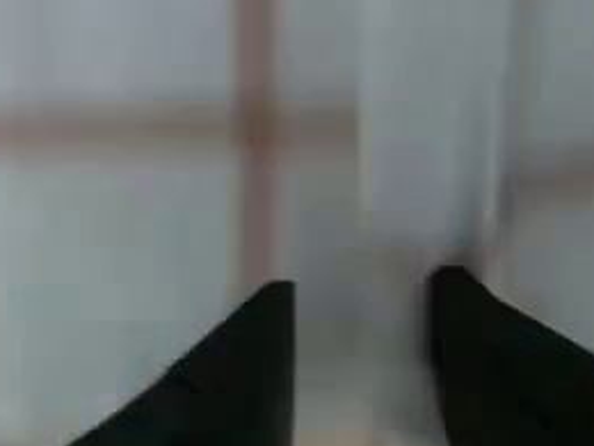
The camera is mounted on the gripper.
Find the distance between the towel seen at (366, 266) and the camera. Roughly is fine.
12 cm

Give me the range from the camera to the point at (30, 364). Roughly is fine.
13 cm

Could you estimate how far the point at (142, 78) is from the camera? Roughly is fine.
11 cm

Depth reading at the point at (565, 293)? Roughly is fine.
12 cm

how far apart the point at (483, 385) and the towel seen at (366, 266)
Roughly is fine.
4 cm

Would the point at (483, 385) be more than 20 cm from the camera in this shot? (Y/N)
N

